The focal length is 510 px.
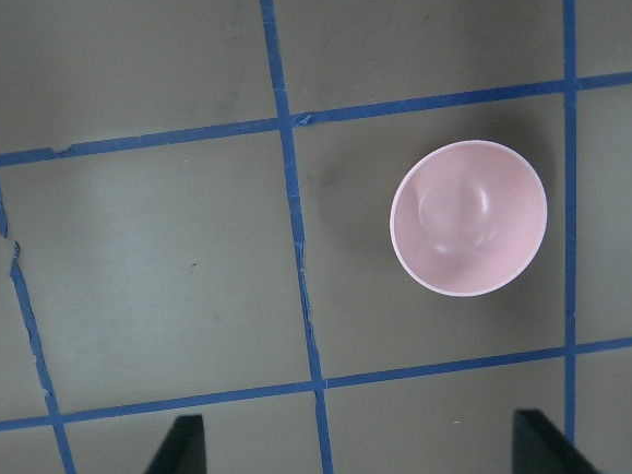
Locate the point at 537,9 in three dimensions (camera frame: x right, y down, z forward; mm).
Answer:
(175, -180, 401)

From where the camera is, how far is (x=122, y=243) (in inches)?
16.92

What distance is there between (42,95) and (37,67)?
2.1cm

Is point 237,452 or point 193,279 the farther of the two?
point 237,452

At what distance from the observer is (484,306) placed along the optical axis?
17.99 inches

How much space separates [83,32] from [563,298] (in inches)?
18.18

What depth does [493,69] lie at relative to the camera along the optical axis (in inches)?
16.17

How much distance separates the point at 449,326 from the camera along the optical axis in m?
0.459

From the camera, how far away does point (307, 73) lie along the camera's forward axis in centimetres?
40.6

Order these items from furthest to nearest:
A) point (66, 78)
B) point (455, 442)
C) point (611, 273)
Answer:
point (455, 442)
point (611, 273)
point (66, 78)

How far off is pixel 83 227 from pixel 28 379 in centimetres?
15.3

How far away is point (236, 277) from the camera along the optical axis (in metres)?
0.441

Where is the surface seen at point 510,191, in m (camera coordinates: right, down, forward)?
(0.156, -0.036, 0.407)

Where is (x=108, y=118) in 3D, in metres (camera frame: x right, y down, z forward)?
(-0.166, -0.095, 0.407)

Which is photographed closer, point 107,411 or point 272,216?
point 272,216

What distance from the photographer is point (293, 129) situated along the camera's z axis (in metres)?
0.415

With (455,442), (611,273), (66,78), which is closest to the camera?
(66,78)

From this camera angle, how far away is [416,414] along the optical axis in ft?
1.566

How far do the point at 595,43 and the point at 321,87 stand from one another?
22.4 centimetres

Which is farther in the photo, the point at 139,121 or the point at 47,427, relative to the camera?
the point at 47,427

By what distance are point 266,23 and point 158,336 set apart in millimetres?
280

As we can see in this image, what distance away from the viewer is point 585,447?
0.493 m

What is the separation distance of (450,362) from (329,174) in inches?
8.15
